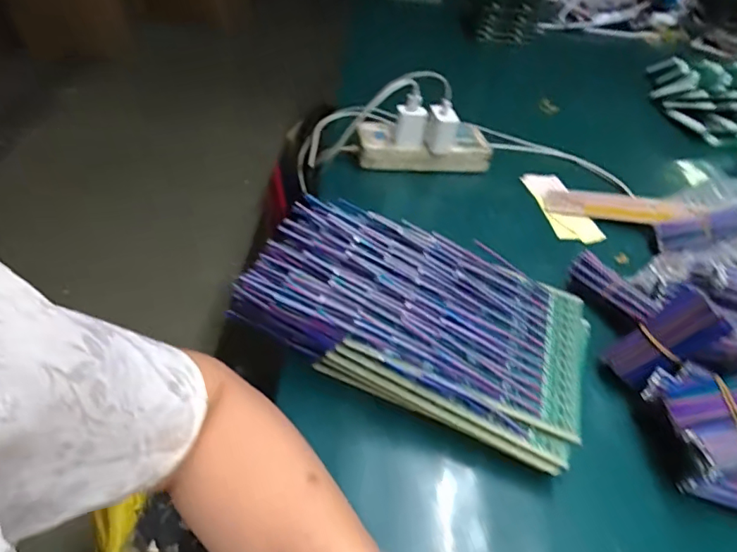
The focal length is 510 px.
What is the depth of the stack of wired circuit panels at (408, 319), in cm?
46.6
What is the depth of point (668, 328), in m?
0.435
